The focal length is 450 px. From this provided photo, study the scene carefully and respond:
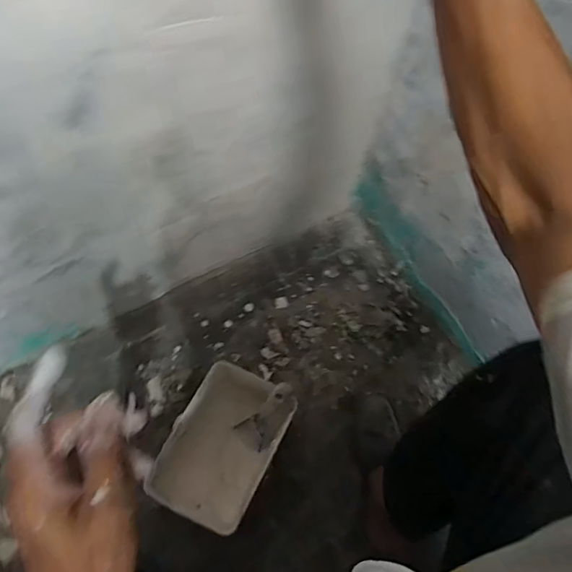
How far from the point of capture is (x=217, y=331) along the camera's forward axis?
96.2 cm

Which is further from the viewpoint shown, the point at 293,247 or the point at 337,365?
the point at 293,247

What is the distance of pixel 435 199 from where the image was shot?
820 millimetres

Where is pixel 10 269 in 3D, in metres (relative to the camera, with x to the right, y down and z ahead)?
(-0.408, -0.025, 0.667)

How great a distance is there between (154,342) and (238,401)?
219mm

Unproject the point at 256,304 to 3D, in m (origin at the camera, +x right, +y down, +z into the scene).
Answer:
(-0.065, 0.041, 0.999)

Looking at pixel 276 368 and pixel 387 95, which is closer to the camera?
pixel 387 95

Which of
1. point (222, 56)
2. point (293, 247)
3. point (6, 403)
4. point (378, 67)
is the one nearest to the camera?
point (222, 56)

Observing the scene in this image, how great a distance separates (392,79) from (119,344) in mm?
723

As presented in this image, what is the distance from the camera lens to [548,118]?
0.993ft

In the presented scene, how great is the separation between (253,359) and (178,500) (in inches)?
11.74

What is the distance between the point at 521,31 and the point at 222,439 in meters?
0.773

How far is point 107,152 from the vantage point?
584 millimetres

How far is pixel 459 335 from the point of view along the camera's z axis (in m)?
0.929

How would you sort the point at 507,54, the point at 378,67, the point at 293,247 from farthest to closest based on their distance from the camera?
the point at 293,247 > the point at 378,67 > the point at 507,54

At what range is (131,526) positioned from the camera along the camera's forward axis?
0.956ft

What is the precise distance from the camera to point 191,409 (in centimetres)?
78.0

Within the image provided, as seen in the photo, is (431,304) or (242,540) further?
(431,304)

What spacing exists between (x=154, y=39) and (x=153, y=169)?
195 millimetres

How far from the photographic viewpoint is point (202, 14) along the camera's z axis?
499mm

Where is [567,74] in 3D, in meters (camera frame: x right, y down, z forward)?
(0.187, -0.140, 0.299)

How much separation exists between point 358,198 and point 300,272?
8.41 inches

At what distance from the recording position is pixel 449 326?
94.7cm
